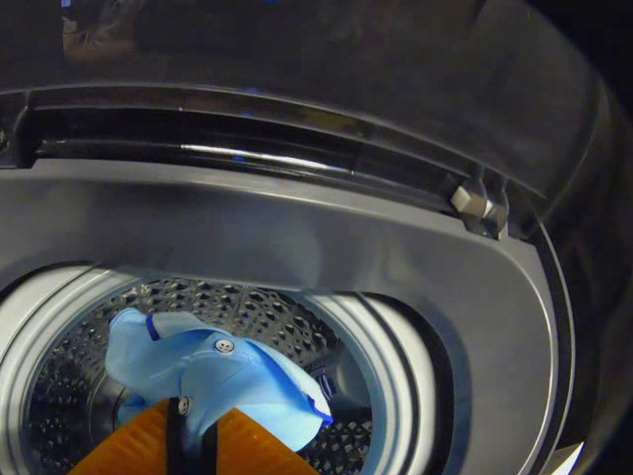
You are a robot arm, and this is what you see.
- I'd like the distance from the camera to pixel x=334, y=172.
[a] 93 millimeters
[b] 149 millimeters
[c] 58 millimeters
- b
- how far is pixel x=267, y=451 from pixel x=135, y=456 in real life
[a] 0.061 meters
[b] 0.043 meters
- b
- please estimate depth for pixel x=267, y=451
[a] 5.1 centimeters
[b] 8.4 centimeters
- b
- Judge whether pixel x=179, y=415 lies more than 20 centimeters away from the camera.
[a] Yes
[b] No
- b
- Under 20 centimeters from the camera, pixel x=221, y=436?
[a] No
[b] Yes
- b
